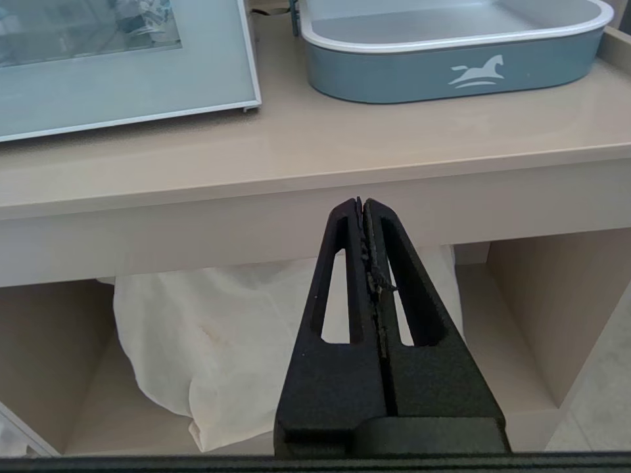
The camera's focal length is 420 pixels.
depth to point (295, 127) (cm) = 42
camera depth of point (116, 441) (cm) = 70
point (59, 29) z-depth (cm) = 37
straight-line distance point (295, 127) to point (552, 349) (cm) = 56
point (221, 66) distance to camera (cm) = 41
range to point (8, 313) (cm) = 61
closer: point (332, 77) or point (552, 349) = point (332, 77)
